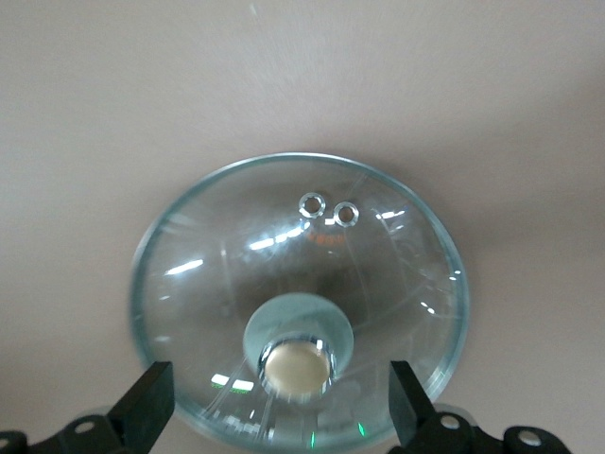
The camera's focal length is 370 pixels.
How far is the surface at (x=507, y=343) from where the picture was taken, in centimetres? Just the number.
=> 27.0
Depth comparison between the surface at (x=579, y=75) and the surface at (x=485, y=357): which is farther?
=> surface at (x=485, y=357)
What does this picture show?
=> A round, clear glass lid with a knob in its middle rests on a plain beige surface, with two black gripper fingers in front of it.
Roughly how far is the lid at (x=299, y=298) from the surface at (x=264, y=26) in the actual scene, in centimetres? Just the number.
=> 16.5
please estimate depth for the lid at (x=299, y=298)
Answer in centimetres. Just the number.
=> 23.6
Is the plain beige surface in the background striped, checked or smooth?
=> Smooth
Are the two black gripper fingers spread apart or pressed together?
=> Spread apart
